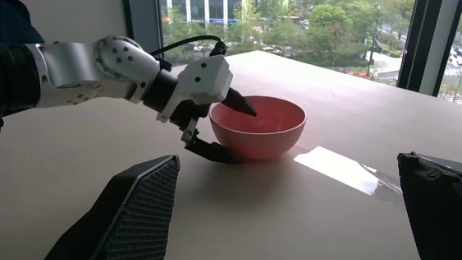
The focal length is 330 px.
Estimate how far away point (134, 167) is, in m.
0.09
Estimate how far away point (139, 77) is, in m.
0.33
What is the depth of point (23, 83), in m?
0.27
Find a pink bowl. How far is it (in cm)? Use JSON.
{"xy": [267, 136], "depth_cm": 39.5}
